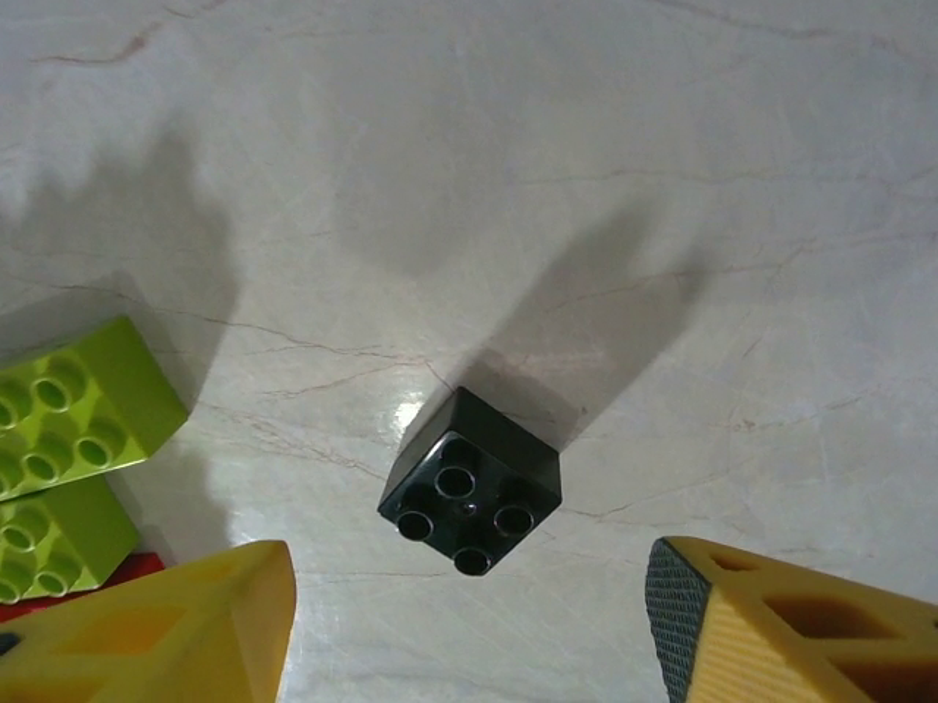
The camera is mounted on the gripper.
Sweeping your eyes across this photo in one direction, from which side, left or right, should you start so that the square black brick at (474, 482) is seen before the lime green lego at (93, 406)? Format: JSON
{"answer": "right"}

Looking through the back of a transparency of this image, is the square black brick at (474, 482) on the left or right of the lime green lego at (93, 406)? Format: JSON
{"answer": "left"}

